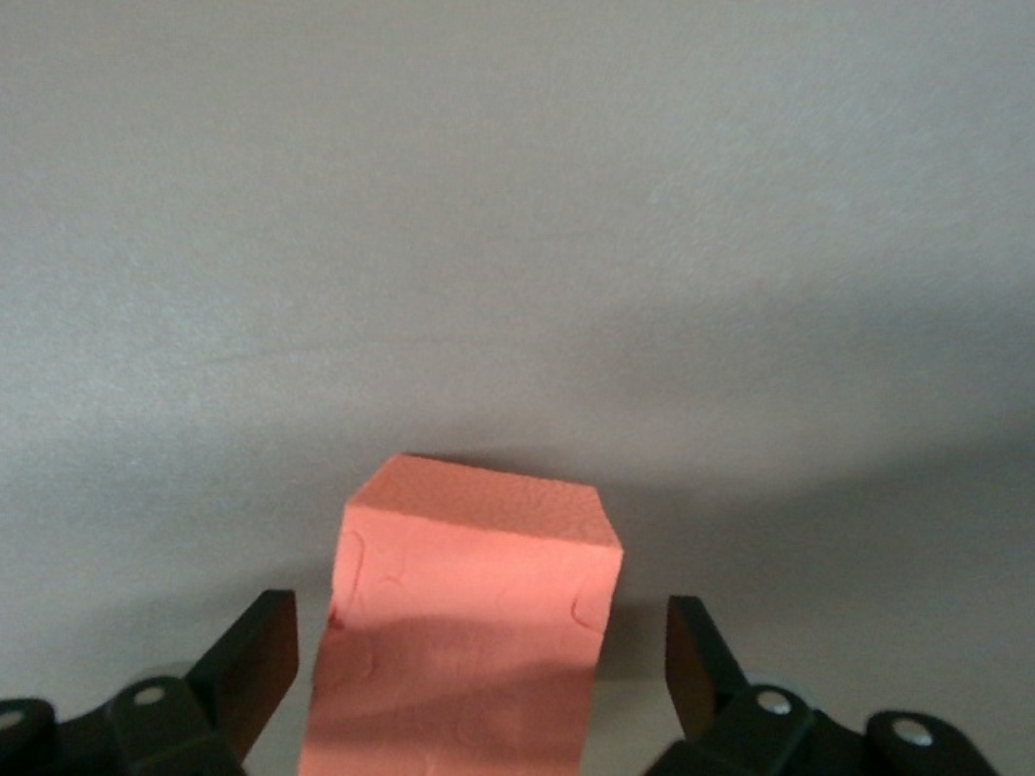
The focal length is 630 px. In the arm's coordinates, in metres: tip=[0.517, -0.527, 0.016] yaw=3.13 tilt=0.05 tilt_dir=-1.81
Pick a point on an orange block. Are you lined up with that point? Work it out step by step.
Orange block: pixel (476, 574)
Going straight down, the gripper lands at: (483, 631)
Offset right in the picture ≈ 0.002 m
Offset up in the picture ≈ 0.028 m
Picture right, in the arm's axes = (cos(yaw), sin(yaw)) = (cos(3.13), sin(3.13)) = (-1.000, 0.012)
Picture up, in the arm's axes = (-sin(yaw), cos(yaw)) = (-0.012, -1.000)
Move = offset right × picture right + offset up × picture up = 0.002 × (-1.000, 0.012) + 0.028 × (-0.012, -1.000) = (-0.002, -0.028) m
Goal = tip + move = (0.517, -0.527) + (-0.002, -0.028) = (0.515, -0.555) m
Length of the move = √((-0.002)² + (-0.028)²) = 0.028 m
Lined up (within 0.02 m)? 0.028 ≥ 0.02, so no
